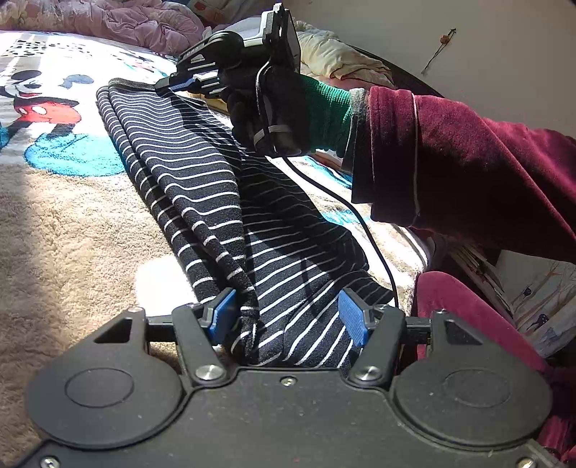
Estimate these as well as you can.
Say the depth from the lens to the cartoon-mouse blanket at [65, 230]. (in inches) approx. 4.5in
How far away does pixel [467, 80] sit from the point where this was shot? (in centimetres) approx. 103.2cm
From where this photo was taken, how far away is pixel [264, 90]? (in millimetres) approx. 223mm
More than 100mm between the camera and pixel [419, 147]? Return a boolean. true
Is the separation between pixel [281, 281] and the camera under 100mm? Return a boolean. false
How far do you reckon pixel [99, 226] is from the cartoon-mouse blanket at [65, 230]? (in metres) approx. 0.023m
